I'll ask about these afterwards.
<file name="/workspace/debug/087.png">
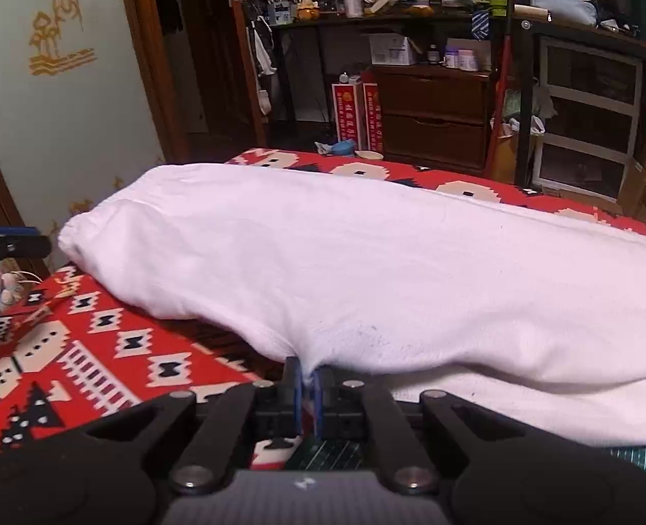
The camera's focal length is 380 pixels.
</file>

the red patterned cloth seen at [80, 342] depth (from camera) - 23.3 cm.
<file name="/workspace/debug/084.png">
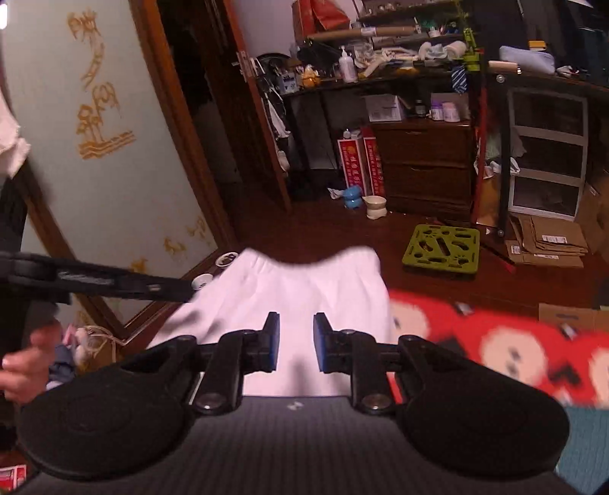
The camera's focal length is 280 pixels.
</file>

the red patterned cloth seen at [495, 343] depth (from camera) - 19.9 cm.
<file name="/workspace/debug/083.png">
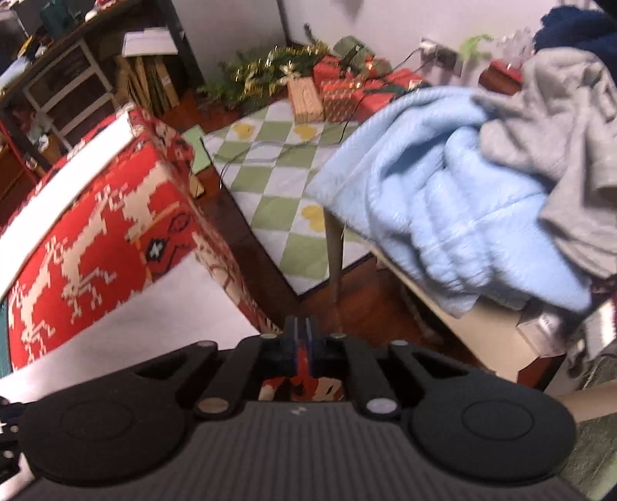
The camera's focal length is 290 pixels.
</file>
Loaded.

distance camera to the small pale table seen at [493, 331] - 20.4 cm.
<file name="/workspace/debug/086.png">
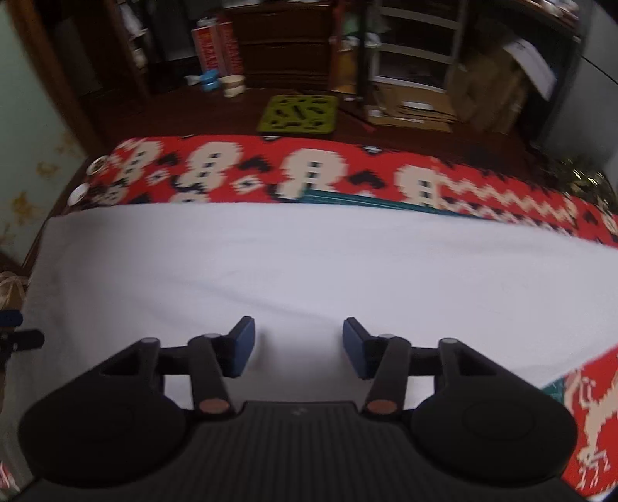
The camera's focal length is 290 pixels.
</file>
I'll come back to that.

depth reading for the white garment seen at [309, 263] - 24.7 cm.
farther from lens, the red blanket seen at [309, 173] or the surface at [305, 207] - The red blanket seen at [309, 173].
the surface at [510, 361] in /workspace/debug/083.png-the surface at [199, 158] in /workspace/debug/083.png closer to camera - The surface at [510, 361] in /workspace/debug/083.png.
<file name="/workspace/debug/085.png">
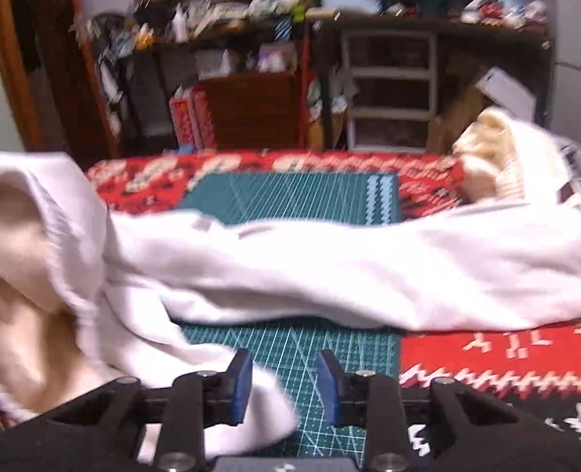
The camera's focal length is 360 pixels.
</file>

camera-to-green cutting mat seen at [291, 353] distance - 27.7 cm.
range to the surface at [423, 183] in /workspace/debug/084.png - 125.5 cm.
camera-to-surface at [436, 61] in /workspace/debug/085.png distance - 151.5 cm.
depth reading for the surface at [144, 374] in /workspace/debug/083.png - 6.5 cm.
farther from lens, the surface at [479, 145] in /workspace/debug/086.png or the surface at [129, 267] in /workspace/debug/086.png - The surface at [479, 145] in /workspace/debug/086.png.
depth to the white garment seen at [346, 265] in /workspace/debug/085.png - 29.7 cm.
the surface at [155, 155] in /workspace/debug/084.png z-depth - 111.9 cm.
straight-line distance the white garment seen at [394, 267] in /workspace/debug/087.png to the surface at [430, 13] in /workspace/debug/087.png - 134.7 cm.
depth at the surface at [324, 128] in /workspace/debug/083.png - 101.7 cm.
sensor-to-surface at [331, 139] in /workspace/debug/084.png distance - 188.5 cm.
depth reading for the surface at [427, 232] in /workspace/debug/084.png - 111.6 cm.
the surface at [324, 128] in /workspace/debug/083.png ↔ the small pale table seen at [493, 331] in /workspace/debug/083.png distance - 98.1 cm.
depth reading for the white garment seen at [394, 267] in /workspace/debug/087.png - 21.7 cm.
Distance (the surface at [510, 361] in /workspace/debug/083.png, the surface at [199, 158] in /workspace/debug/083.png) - 114.3 cm.
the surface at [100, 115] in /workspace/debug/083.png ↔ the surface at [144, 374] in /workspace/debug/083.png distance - 185.6 cm.
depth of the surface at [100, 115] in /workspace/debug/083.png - 124.8 cm.
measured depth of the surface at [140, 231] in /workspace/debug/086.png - 27.4 cm.
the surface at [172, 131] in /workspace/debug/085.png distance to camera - 239.3 cm.
